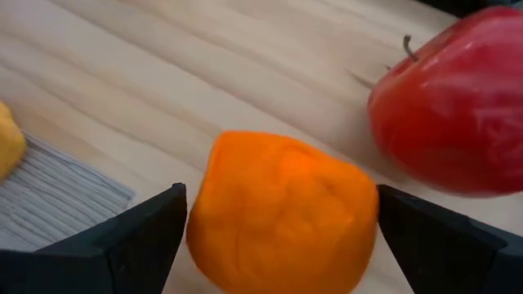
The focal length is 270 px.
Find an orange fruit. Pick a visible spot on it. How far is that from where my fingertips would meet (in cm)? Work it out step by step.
Where the fingertips would meet: pixel (285, 193), depth ≈ 10.9 cm
Orange fruit: pixel (283, 216), depth ≈ 8.3 cm
Forward = object depth - fingertip depth = 8.3 - 10.9 = -2.6 cm
Right of the fingertips ≈ -0.3 cm
Down from the fingertips ≈ 0.3 cm
Distance = √(forward² + right² + down²) = √((-2.6)² + (-0.3)² + 0.3²) = 2.6 cm
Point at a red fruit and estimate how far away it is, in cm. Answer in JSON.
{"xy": [445, 102], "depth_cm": 9.9}
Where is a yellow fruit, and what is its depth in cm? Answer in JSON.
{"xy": [13, 144], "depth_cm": 14.0}
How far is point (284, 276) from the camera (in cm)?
8.1
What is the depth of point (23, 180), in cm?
14.8
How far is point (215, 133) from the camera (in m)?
0.16
